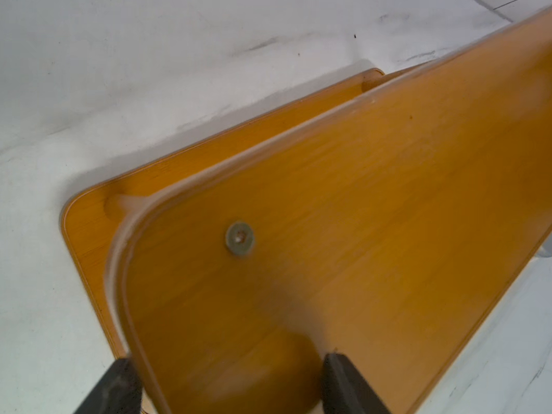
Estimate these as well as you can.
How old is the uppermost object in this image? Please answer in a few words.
The photo cannot show that.
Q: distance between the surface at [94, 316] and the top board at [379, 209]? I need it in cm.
16.6 centimeters.
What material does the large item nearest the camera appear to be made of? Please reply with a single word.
Wood
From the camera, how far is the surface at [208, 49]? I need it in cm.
23.2 centimeters.
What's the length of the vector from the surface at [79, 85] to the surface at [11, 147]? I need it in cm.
4.9 centimeters.
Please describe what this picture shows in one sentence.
Two orange-brown wooden boards with rounded corners, the upper one bearing a small round metallic fitting, are seen above a pale, marked surface, with two dark gripper fingers at the bottom edge.
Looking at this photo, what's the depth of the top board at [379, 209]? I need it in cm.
11.5 centimeters.
